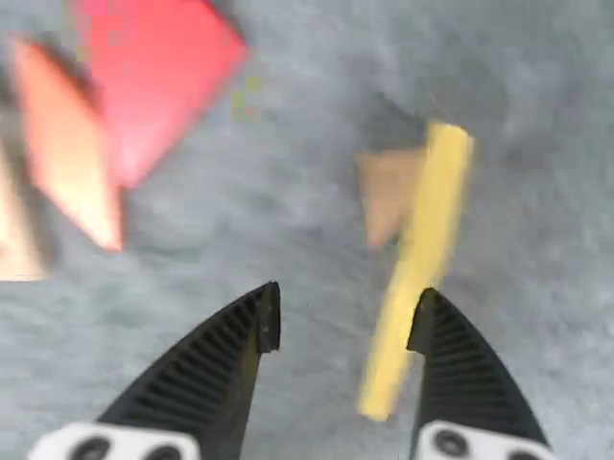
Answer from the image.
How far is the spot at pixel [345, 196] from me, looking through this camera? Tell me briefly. Roughly 16.2 cm from the viewpoint.
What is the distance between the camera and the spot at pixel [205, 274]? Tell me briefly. Close to 17.6 cm.
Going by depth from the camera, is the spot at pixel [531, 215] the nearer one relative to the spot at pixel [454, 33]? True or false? False
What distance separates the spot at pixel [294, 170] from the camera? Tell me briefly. I'd say 15.8 cm.
